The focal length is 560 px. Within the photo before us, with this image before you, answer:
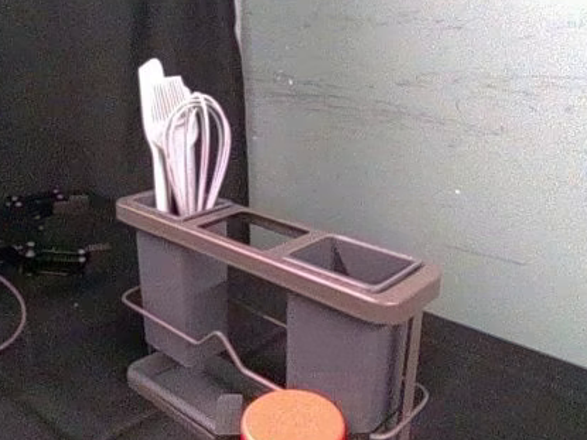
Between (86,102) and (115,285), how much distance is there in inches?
16.61

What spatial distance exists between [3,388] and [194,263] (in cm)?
21.1

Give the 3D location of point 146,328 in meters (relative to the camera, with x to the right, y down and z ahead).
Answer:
(-0.117, 0.087, 0.437)

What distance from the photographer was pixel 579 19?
694 millimetres

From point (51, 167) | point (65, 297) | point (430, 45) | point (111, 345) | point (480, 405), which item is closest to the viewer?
point (480, 405)

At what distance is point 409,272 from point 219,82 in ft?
2.577

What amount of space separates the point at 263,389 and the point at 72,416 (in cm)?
15.0

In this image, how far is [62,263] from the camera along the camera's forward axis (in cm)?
46.3

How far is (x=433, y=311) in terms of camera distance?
0.933 meters

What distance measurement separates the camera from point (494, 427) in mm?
435

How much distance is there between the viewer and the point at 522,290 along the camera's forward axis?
2.734 feet

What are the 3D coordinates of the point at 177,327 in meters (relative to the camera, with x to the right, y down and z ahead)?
(-0.086, 0.080, 0.409)

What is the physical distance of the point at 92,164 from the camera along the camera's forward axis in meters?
0.956

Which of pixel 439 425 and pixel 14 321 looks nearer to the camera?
pixel 439 425

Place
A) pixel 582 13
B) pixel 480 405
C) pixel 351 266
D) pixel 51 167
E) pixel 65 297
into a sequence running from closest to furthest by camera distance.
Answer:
pixel 351 266 → pixel 480 405 → pixel 65 297 → pixel 582 13 → pixel 51 167

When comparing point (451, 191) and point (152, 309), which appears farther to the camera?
point (451, 191)

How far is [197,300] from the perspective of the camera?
40.6 cm

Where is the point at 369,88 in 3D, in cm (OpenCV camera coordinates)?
(12.0, -20.9, 89.2)

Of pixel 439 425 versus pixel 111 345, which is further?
pixel 111 345

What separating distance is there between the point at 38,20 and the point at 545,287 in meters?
0.849

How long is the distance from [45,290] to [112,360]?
0.166 meters

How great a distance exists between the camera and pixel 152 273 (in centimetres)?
41.3

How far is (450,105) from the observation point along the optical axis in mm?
821
